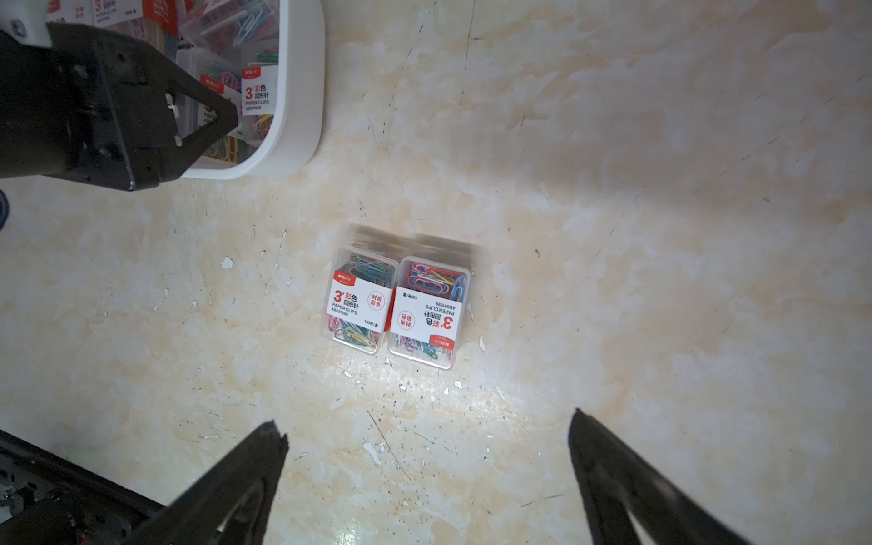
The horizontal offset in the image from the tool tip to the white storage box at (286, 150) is 9.7 cm to the left.
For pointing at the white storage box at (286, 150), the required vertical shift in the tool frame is up.
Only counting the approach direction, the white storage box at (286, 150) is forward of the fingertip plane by 15.6 cm.
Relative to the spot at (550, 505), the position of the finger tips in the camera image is higher.
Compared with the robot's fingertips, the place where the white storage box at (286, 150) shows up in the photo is higher.
